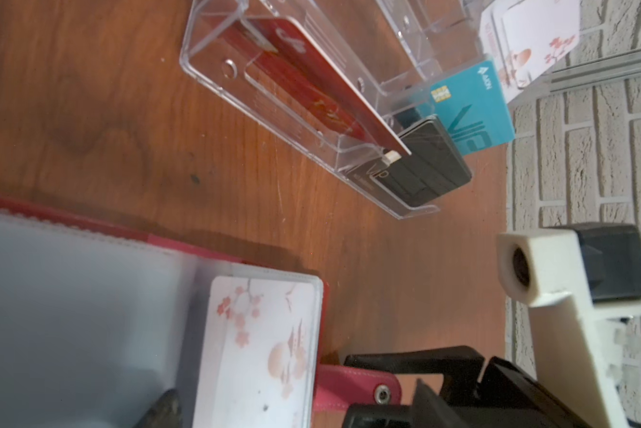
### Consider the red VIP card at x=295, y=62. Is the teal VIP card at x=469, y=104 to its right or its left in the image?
right

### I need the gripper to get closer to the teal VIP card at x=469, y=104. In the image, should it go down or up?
up

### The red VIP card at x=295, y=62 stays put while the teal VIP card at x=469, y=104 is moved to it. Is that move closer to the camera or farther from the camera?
closer

